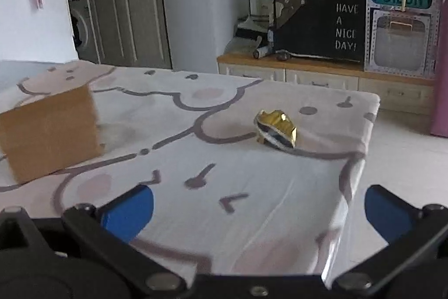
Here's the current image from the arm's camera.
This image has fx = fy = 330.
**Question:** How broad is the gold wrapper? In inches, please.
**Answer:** 1.8 in

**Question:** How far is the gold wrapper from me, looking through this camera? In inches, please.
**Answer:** 14.5 in

